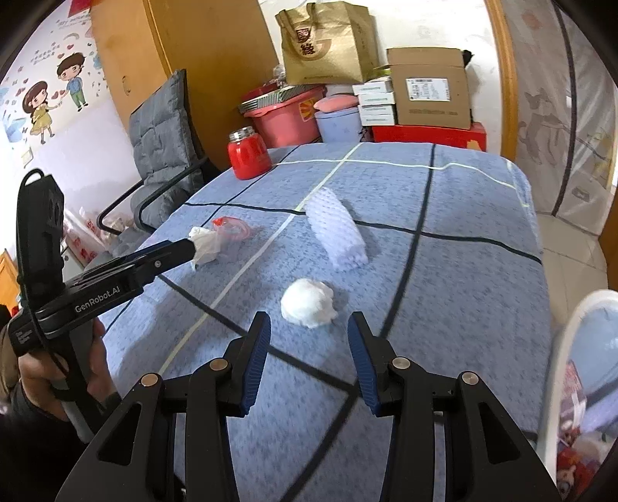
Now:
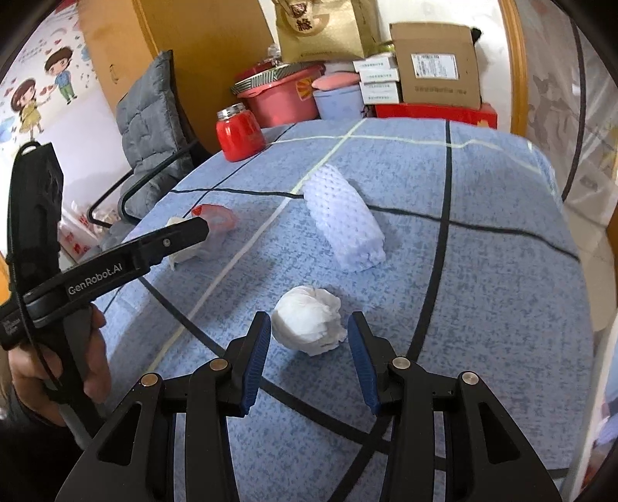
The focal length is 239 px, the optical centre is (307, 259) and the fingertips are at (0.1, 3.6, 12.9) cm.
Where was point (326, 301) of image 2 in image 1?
[322, 288]
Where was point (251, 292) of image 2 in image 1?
[264, 286]
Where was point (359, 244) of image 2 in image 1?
[346, 249]
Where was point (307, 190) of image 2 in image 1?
[308, 208]
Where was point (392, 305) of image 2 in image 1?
[371, 294]
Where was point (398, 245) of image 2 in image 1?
[378, 252]
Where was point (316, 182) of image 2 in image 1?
[316, 202]
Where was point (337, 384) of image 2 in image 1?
[329, 349]
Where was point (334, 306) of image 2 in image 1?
[328, 293]
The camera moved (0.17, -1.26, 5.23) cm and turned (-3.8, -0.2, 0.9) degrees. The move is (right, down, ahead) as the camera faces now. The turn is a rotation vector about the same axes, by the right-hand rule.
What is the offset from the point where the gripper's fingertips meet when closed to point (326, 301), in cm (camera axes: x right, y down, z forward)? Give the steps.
Same point in image 1: (322, 288)
Lens distortion: small
Without the rotation = (322, 288) rotated by (3.8, 0.2, -0.9) degrees = (323, 272)
Parallax in y = 272 - 301 = -29 px
Pixels from centre = 272 - 259 = 13 px
Depth = (focal length × move down - pixels from centre × move ahead) / parallax = (239 × (-1.26) - 13 × 5.23) / (-29) = (-301.14 - 67.99) / (-29) = -369.13 / (-29) = 12.7 cm
Right of the camera = (x - centre x) × depth / focal length = (326 - 307) × 12.7 / 239 = 1.0 cm
Down from the camera = (y - centre y) × depth / focal length = (301 - 259) × 12.7 / 239 = 2.2 cm
Offset = (right, down, depth) - fingertips = (1.0, 2.2, 12.7) - (0.1, 3.6, 12.9) = (0.9, -1.4, -0.2) cm
Between the fingers? maybe
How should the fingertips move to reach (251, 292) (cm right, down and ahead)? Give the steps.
Same point in image 1: (264, 286)
Lens distortion: small
Without the rotation = (264, 286) rotated by (3.8, 0.2, -0.9) degrees = (265, 271)
Parallax in y = 271 - 292 = -21 px
Pixels from centre = 271 - 259 = 12 px
Depth = (focal length × move down - pixels from centre × move ahead) / parallax = (239 × (-1.26) - 12 × 5.23) / (-21) = (-301.14 - 62.76) / (-21) = -363.9 / (-21) = 17.3 cm
Right of the camera ≈ -4.2 cm
Down from the camera ≈ 2.5 cm
Offset = (right, down, depth) - fingertips = (-4.2, 2.5, 17.3) - (0.1, 3.6, 12.9) = (-4.3, -1.1, 4.4) cm
Between the fingers? no
